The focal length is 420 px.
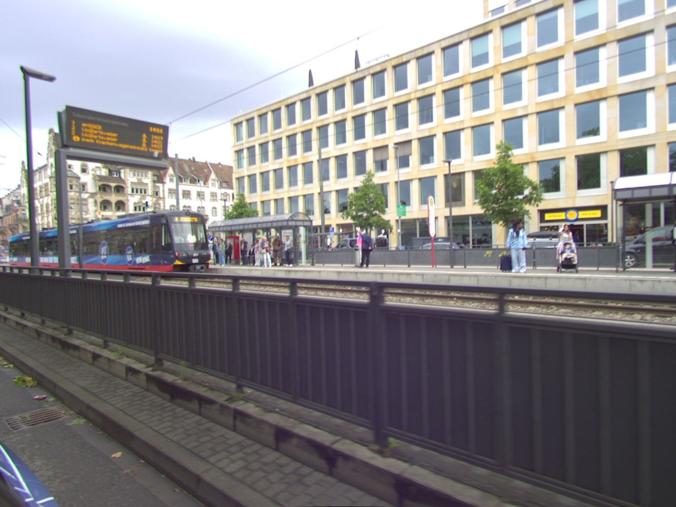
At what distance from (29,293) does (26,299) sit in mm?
272

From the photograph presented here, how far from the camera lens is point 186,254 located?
821 inches

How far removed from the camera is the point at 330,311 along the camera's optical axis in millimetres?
6952

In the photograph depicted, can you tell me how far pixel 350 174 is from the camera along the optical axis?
150ft

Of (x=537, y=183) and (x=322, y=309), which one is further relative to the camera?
(x=537, y=183)

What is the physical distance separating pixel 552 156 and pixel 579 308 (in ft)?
87.6

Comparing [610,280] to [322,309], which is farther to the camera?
[610,280]

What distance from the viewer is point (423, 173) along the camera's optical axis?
39.4 meters

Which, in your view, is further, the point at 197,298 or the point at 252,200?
the point at 252,200

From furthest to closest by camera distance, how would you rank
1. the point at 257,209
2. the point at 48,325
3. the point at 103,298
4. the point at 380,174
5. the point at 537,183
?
the point at 257,209
the point at 380,174
the point at 537,183
the point at 48,325
the point at 103,298

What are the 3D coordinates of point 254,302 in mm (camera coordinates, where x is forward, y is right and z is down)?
(8418, -1649, 949)

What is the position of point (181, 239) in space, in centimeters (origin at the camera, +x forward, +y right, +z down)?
(2160, -795, -70)

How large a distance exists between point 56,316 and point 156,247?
52.7 feet

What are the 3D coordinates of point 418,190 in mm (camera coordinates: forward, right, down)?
(40083, 7680, -5859)

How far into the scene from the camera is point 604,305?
879cm

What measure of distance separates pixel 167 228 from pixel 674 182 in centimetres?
2057

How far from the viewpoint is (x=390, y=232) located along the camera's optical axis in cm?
3625

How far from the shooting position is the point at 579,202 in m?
30.7

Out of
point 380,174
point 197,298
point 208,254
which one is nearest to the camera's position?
point 197,298

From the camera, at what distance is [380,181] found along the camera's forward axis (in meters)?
42.8

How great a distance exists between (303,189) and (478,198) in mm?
25501

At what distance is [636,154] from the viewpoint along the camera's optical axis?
190 feet

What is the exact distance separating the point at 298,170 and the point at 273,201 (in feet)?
19.4
